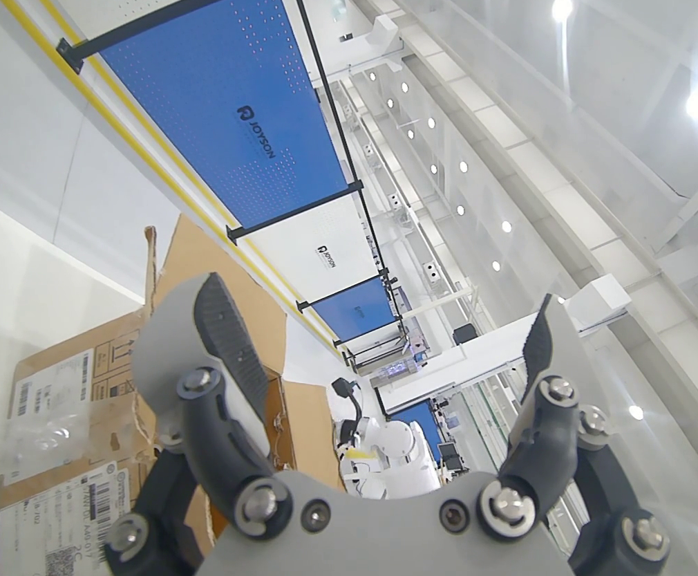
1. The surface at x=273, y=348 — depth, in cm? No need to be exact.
~58 cm.
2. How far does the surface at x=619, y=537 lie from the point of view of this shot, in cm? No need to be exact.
~6 cm.
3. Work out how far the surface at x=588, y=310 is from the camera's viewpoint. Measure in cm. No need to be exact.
~432 cm.
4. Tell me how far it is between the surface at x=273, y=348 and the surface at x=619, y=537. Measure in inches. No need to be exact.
~22 in.
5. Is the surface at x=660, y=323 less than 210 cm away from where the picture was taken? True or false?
False.
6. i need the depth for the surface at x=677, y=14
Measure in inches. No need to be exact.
~104 in.
